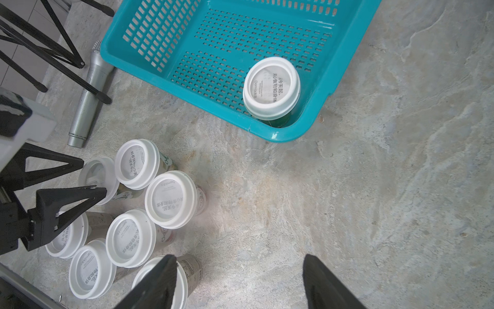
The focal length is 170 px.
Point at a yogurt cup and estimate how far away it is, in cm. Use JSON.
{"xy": [134, 236], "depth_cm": 24.2}
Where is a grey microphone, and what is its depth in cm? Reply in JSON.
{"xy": [100, 69], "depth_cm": 40.6}
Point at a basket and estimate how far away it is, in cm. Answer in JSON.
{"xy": [191, 46], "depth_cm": 37.1}
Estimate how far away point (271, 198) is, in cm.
26.5
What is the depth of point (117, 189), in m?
0.279
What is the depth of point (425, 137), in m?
0.223
